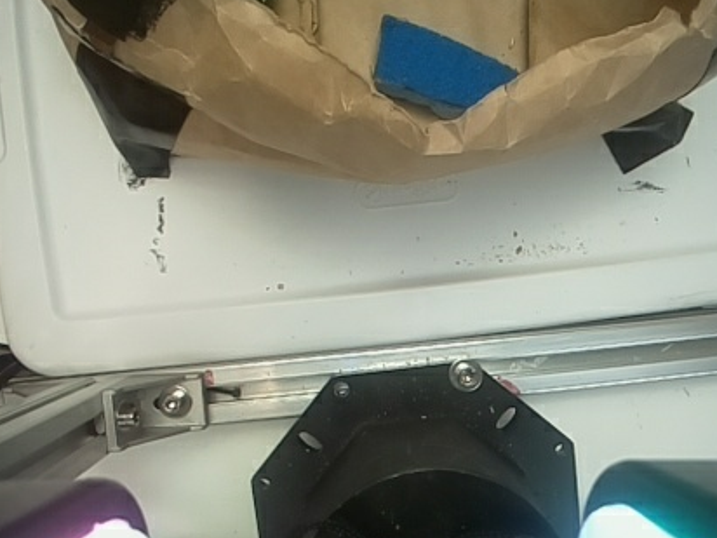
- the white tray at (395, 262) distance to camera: 28cm
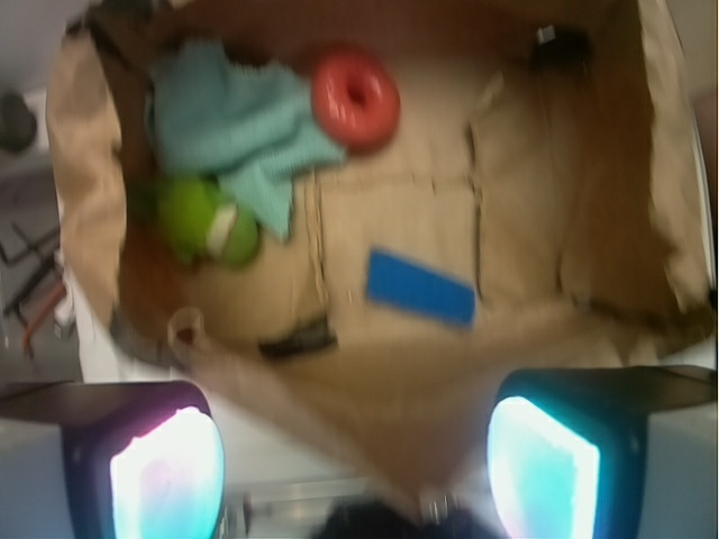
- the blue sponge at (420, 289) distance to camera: 24cm
